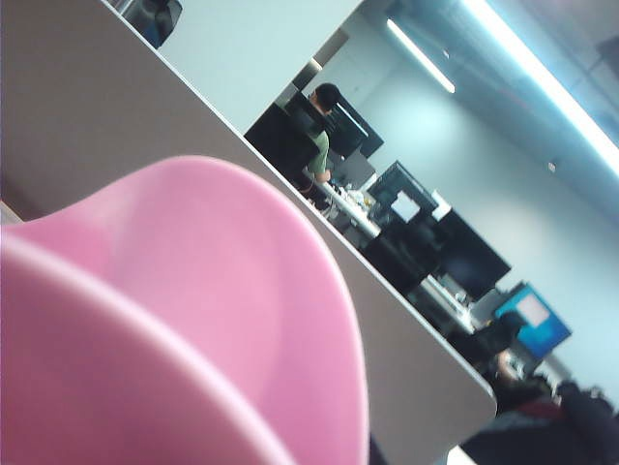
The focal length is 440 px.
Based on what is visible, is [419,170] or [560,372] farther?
[419,170]

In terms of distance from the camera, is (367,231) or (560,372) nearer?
(367,231)

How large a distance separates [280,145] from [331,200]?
0.882 metres

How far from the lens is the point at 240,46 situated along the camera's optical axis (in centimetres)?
177.1

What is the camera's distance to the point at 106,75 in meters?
0.582

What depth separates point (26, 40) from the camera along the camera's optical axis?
58.4 centimetres

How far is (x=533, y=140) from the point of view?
15.654ft

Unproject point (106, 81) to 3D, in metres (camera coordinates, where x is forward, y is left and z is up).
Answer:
(0.584, 0.275, 0.197)

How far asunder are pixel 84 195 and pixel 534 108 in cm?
464.3

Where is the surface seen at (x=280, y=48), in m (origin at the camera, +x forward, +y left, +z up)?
(1.919, 0.153, 0.791)

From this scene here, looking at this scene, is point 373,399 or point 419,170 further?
point 419,170

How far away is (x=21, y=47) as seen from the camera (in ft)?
1.928

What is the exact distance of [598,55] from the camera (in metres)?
3.139

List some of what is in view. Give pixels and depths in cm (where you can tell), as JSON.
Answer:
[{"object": "watering can", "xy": [194, 321]}, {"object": "person", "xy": [319, 136], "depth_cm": 270.5}]

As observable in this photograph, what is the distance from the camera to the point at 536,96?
4190 mm

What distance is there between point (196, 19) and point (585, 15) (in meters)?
2.700

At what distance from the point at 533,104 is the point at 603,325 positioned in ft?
7.240

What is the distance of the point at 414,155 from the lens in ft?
16.932
